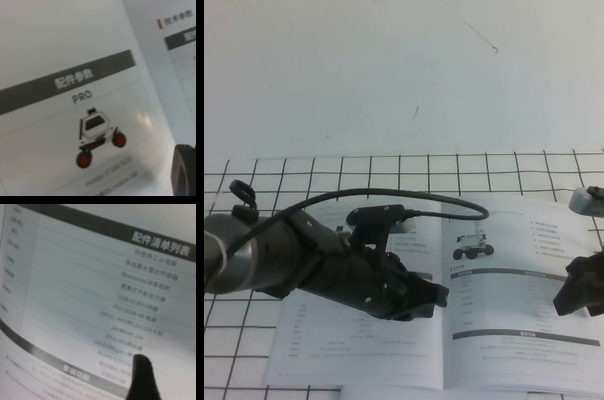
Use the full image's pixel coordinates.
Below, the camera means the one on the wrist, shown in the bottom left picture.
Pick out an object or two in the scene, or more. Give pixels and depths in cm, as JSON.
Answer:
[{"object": "text table", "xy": [139, 285], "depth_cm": 10.9}]

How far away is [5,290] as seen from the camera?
148mm

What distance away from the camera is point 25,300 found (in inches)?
5.44

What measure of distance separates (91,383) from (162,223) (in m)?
0.084

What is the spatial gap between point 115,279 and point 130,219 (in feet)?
0.086

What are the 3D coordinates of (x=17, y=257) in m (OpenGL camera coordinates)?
(-0.044, 0.024, -0.136)

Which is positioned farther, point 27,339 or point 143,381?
point 27,339

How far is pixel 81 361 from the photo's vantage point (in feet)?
0.420

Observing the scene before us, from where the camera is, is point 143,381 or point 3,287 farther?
point 3,287

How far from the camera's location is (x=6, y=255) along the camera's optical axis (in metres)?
0.145

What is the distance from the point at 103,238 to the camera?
4.36 inches

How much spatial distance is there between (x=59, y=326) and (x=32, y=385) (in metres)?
0.045

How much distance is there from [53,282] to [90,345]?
0.122 ft

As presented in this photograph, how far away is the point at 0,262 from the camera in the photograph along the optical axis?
15.1cm

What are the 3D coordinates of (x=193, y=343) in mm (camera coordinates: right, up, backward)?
(42, -18, -108)

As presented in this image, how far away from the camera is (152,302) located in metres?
0.109

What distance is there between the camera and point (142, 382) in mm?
90
